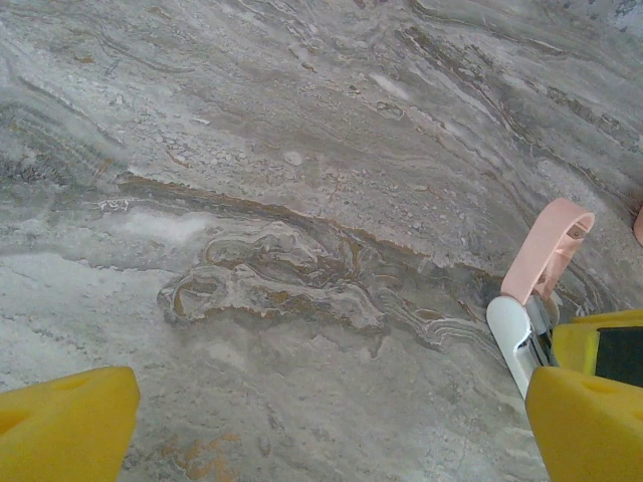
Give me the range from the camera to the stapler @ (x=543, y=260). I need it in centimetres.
19.3 centimetres
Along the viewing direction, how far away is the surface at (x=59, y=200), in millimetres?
168 millimetres
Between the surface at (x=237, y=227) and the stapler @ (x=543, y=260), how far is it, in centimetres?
15.1 centimetres
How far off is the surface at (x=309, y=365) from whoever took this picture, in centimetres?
17.4 centimetres
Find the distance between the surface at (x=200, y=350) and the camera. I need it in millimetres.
160 millimetres
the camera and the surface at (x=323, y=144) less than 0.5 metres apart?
yes
